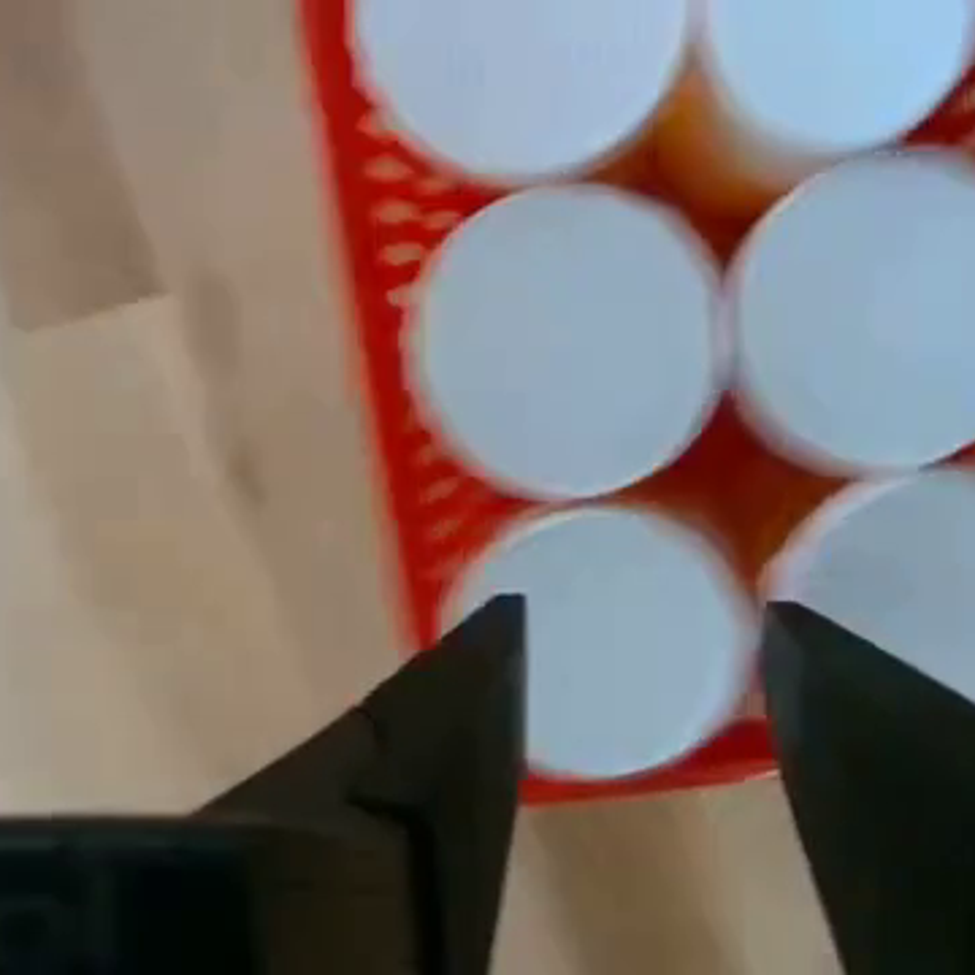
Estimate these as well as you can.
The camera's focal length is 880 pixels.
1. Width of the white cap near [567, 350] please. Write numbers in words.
Forty-five millimetres.
